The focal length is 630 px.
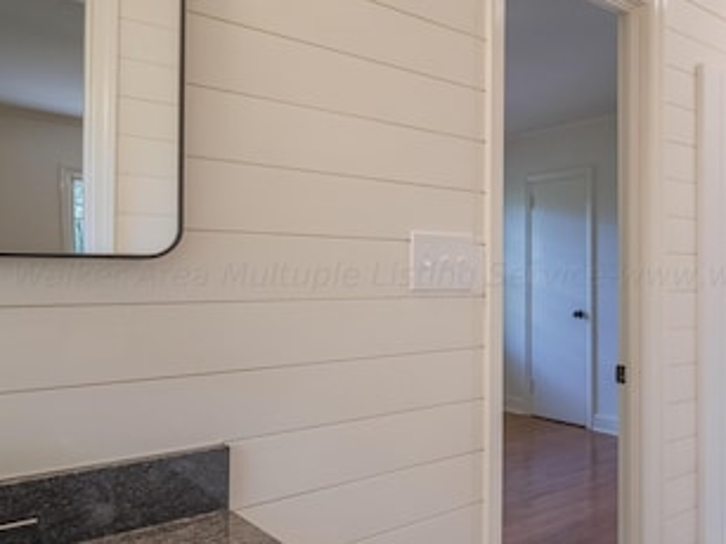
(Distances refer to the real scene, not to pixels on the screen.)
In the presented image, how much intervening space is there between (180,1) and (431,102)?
1.80ft

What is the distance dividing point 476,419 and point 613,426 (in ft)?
12.5

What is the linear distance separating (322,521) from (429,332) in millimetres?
451

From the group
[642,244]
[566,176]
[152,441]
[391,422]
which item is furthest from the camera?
[566,176]

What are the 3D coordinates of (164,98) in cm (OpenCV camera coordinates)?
(-31, -29, 114)

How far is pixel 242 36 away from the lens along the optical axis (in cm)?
123

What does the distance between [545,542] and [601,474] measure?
1154 millimetres

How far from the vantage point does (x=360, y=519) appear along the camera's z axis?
1.34m

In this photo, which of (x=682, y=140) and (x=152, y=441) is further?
(x=682, y=140)

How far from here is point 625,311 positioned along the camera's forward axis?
1.91 meters

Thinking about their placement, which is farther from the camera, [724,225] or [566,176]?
[566,176]

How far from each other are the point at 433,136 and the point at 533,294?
4.29 metres

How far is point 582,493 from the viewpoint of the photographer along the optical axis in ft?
11.7

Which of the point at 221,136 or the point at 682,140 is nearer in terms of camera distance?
the point at 221,136

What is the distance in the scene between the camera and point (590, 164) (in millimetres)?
4943

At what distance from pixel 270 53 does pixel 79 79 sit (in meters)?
0.33

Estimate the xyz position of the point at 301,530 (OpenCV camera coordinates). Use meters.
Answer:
(-0.11, 0.51, 1.27)

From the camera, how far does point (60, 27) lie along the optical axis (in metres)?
1.09

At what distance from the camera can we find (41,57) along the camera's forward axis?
42.2 inches

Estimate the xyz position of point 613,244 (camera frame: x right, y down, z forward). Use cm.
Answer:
(203, -22, 477)

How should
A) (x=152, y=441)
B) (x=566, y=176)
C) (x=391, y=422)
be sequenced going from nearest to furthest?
(x=152, y=441) → (x=391, y=422) → (x=566, y=176)

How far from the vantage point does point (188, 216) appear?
1174 mm

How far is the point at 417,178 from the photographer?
1.42m
